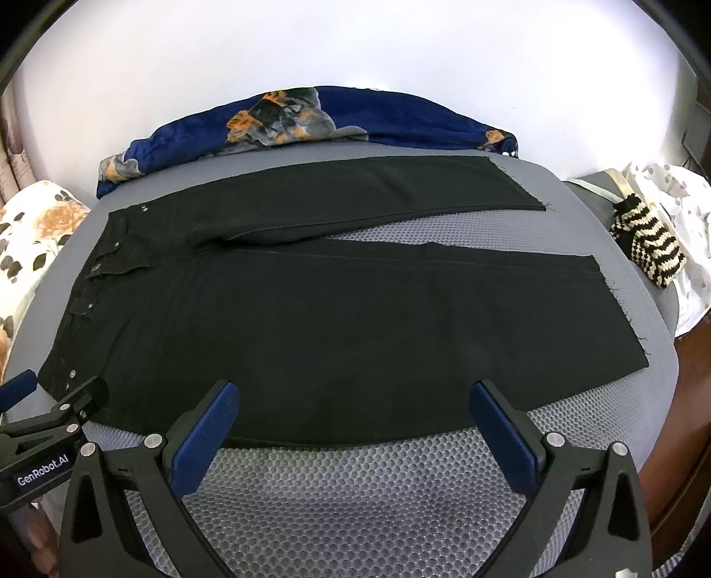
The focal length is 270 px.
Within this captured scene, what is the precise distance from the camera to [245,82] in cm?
42.7

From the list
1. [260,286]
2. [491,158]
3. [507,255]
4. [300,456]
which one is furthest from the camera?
[491,158]

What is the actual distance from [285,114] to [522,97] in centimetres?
57.4

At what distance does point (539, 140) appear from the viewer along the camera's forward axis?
1.727ft

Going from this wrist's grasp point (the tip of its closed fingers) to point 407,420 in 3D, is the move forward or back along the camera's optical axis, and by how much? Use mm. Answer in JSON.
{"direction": "forward", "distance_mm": 53}

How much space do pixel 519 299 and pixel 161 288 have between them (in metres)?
0.389

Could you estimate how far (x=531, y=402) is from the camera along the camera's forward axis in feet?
0.607

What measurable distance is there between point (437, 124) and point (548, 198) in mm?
272

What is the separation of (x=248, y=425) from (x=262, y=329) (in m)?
0.083

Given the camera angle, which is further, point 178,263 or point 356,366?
point 178,263

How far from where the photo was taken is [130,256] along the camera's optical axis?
0.277m

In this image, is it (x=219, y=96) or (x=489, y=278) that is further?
(x=219, y=96)

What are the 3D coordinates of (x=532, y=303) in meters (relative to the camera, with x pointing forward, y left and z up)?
(0.249, -0.191, -0.002)

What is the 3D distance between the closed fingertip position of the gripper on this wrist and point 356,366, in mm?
81

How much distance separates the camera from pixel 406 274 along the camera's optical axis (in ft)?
0.879

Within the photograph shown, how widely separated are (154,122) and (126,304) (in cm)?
56.2

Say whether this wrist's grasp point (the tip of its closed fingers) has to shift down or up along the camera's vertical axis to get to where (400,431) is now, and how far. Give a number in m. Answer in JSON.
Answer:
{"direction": "down", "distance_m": 0.056}

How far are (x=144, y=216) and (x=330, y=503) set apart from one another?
47.4cm

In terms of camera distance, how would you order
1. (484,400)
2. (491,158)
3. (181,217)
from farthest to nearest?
(491,158) → (181,217) → (484,400)

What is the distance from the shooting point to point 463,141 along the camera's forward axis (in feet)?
1.601

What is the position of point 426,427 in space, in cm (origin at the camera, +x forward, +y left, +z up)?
(17.9, -5.2, -9.2)

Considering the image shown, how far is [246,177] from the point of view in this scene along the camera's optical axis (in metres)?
0.401

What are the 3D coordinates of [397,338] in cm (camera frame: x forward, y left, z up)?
(22.4, -3.5, -3.1)

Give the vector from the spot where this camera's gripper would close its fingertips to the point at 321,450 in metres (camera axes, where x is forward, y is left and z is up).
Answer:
(0.041, 0.024, -0.067)

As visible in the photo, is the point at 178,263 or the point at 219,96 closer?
the point at 178,263

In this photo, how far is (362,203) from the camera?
0.345 metres

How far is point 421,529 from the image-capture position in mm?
131
